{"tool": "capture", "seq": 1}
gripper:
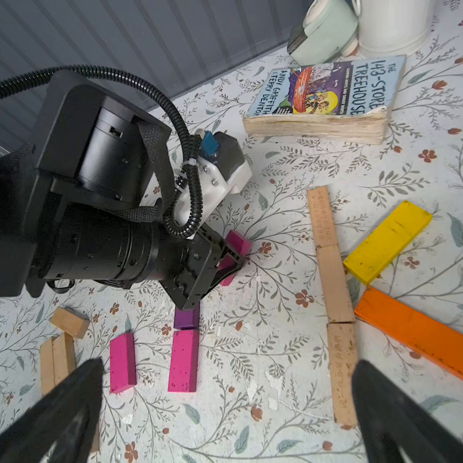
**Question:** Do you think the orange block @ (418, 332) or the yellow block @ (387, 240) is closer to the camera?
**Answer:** orange block

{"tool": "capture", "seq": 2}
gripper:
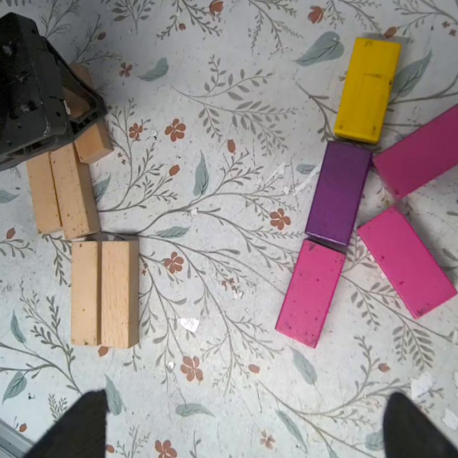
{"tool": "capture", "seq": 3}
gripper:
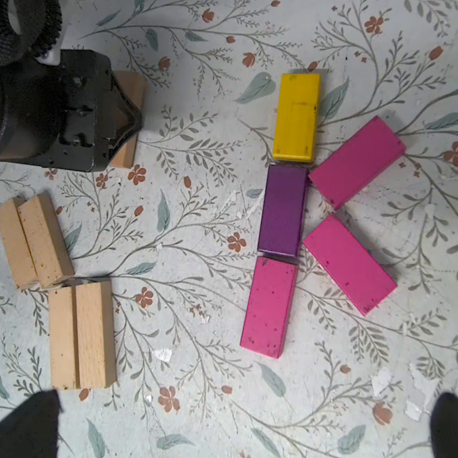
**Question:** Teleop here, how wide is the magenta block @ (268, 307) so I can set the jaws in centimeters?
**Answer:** 2.9

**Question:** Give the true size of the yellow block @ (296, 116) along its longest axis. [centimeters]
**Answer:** 6.2

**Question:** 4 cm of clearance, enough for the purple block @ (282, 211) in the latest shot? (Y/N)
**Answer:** Y

